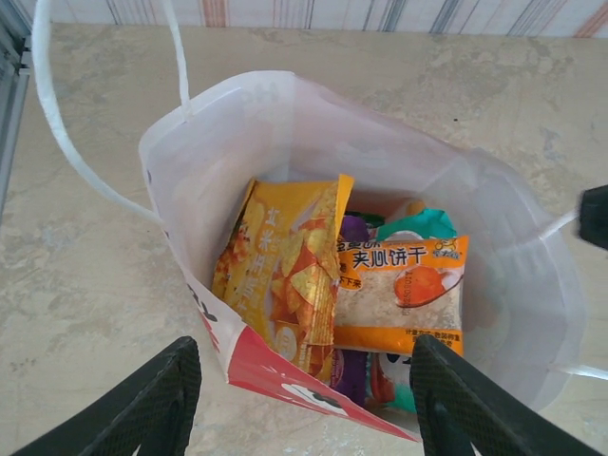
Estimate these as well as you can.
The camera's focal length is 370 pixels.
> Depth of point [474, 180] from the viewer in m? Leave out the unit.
0.235
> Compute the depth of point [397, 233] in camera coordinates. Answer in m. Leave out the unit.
0.256
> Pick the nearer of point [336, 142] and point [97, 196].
point [336, 142]
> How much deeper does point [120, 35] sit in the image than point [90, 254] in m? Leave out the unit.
0.110
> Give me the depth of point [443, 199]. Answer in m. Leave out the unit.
0.273
